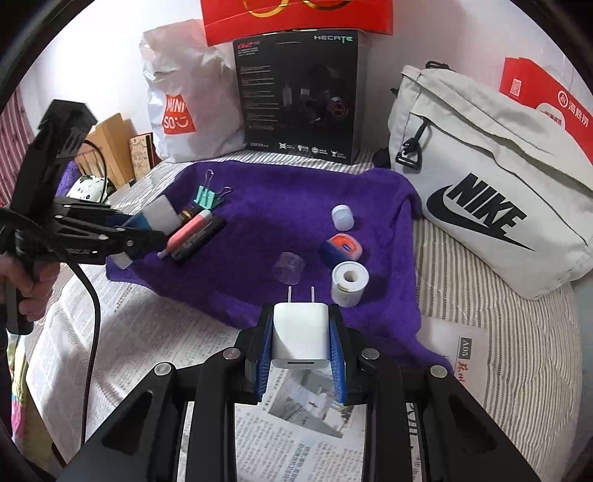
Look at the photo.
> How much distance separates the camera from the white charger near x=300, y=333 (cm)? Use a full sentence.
The white charger near x=300, y=333 appears at a camera distance of 9.9 cm.
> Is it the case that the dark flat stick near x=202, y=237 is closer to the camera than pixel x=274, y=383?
No
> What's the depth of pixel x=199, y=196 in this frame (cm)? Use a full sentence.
Pixel x=199, y=196 lies at roughly 30.0 cm from the camera.
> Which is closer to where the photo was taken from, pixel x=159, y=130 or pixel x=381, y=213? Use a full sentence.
Comparing pixel x=159, y=130 and pixel x=381, y=213, the smaller distance from the camera belongs to pixel x=381, y=213.
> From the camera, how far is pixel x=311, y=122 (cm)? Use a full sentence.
Pixel x=311, y=122 has a depth from the camera of 33.3 cm.
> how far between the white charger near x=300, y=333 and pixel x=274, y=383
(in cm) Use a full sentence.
The estimated distance from pixel x=274, y=383 to the white charger near x=300, y=333 is 9.4 cm.
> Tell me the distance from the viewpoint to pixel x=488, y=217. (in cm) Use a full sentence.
The camera is separated from pixel x=488, y=217 by 18.6 cm.
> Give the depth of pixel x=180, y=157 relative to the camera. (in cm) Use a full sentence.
The z-distance from the camera to pixel x=180, y=157 is 40.4 cm.
